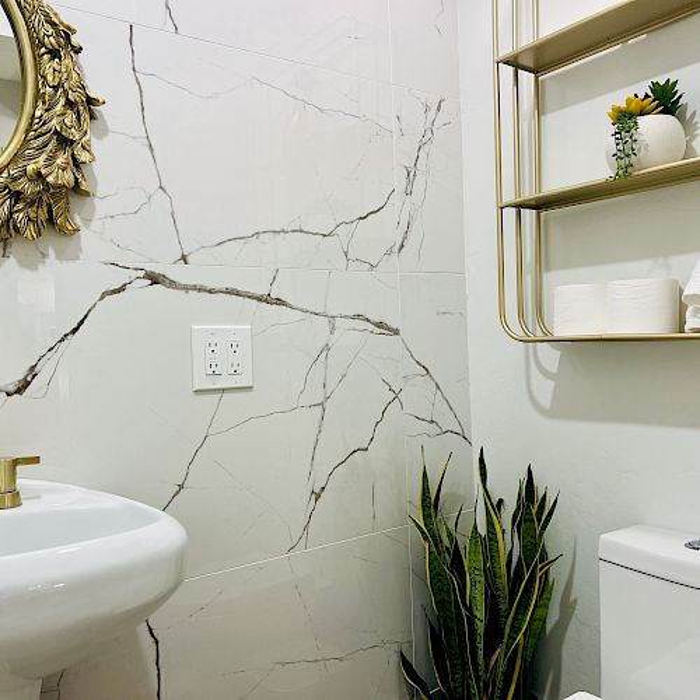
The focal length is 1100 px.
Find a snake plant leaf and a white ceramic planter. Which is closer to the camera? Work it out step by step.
Snake plant leaf: at (494, 546), depth: about 208.5 cm
White ceramic planter: at (654, 143), depth: about 187.0 cm
Depths: 187.0 < 208.5
Answer: white ceramic planter
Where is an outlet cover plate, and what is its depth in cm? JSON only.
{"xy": [224, 357], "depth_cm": 198.0}
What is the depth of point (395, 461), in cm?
222.5
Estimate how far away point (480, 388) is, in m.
2.34
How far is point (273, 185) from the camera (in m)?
2.05
